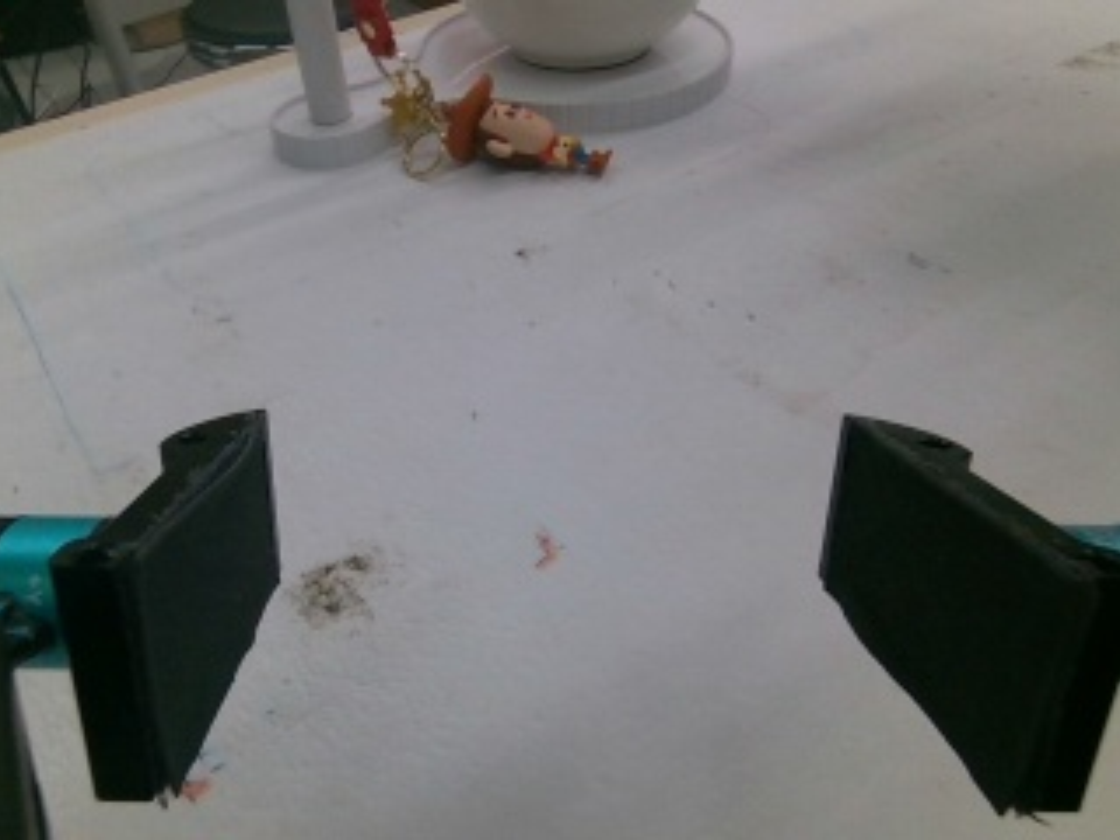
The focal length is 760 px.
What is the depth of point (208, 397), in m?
0.252
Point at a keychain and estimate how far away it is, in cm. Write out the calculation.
Position in the image: (484, 127)
Edges: (419, 176), (487, 74)
Size in pixels = √((487 - 419)² + (176 - 74)²) = 123 px
Actual size ≈ 5.5 cm
Distance from the camera = focal length × actual size / size in pixels = 760 × 5.5 / 123 = 34.0 cm
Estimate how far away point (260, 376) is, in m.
0.259
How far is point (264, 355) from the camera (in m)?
0.267
